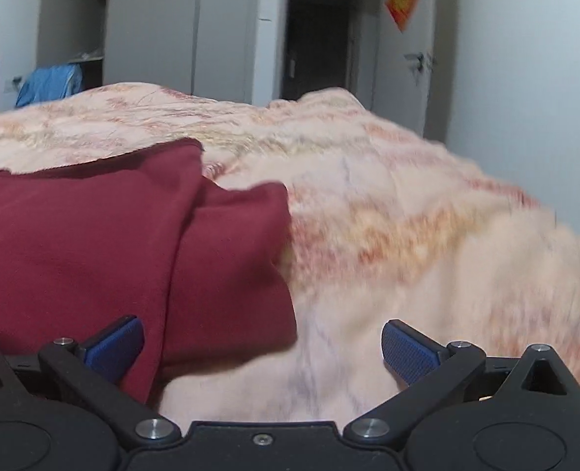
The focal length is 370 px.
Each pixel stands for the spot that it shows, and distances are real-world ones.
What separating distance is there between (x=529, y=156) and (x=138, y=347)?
6.309 ft

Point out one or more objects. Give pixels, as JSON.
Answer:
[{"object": "maroon shirt", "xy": [38, 240]}]

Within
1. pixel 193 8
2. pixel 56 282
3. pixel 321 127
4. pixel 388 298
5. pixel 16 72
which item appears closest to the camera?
pixel 56 282

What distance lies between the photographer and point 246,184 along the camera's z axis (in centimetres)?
37.2

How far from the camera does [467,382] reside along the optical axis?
7.6 centimetres

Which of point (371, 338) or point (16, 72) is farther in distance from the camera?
point (16, 72)

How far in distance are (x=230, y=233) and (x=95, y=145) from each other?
454mm

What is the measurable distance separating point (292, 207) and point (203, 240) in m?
0.126

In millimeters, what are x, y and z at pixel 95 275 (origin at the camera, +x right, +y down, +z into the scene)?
(-98, 21, 169)

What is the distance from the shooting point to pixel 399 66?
2.309m

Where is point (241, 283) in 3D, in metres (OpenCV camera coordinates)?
(-0.023, 0.023, 0.171)

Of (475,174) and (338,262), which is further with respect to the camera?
(475,174)

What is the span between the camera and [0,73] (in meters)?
1.825

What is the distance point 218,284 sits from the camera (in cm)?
16.9

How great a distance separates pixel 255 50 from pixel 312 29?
5.602ft

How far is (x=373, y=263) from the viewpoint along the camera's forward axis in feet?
0.775

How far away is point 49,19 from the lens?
2.166 meters

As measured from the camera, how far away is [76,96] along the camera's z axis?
4.591ft
